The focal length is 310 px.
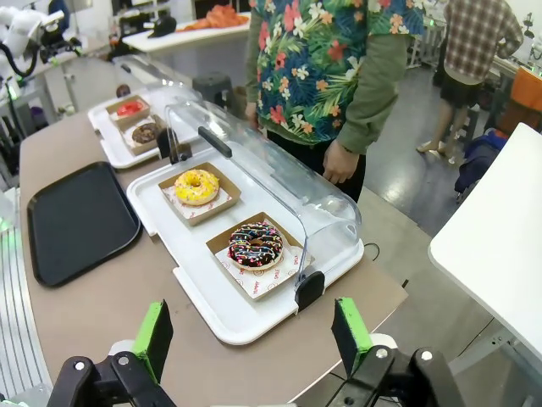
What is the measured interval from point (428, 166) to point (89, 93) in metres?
4.029

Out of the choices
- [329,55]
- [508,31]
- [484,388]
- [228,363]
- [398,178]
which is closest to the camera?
[228,363]

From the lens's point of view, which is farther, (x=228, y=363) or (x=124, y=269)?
(x=124, y=269)

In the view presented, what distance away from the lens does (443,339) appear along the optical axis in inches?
47.29

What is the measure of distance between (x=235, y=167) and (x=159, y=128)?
0.281m

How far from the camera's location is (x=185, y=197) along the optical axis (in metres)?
0.607

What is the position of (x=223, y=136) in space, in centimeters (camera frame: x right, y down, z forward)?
(-8.1, -12.3, 49.9)

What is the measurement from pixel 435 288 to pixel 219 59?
11.063 feet

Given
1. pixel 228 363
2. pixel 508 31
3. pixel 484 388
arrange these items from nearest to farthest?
1. pixel 228 363
2. pixel 484 388
3. pixel 508 31

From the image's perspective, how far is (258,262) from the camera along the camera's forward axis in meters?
0.496

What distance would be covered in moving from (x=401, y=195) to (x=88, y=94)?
3.871 metres

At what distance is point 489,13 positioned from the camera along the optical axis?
1166 millimetres

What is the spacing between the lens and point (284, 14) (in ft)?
2.080

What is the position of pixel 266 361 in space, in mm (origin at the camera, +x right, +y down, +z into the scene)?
(-8, 221, 410)

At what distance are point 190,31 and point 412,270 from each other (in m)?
2.060

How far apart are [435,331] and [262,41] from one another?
1.401 meters

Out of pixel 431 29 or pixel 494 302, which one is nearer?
pixel 494 302

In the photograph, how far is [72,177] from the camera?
707 mm

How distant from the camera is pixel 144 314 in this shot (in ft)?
1.480

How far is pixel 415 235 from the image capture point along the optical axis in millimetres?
1665

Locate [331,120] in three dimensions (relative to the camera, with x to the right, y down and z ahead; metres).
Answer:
(0.153, -0.226, 0.750)

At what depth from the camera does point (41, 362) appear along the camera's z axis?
1.580 feet

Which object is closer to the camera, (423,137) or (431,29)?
(423,137)
